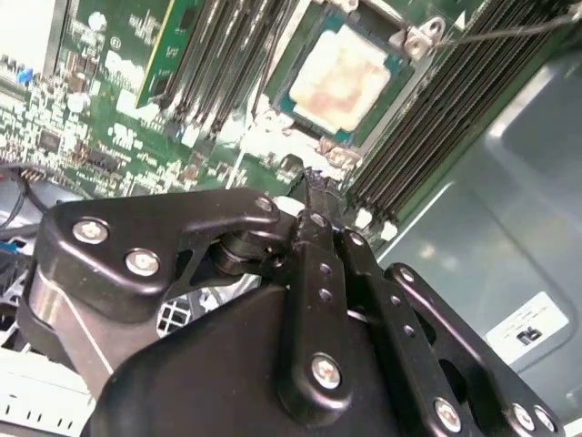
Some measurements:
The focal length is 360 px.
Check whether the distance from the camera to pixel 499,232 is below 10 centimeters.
No.
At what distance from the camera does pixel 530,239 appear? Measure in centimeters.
About 15.9 centimeters.
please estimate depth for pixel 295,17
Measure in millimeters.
About 178 millimeters.
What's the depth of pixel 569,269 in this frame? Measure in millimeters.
About 138 millimeters.
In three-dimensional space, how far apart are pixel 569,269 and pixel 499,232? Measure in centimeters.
About 3.9 centimeters.
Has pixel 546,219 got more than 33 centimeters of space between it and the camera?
No.
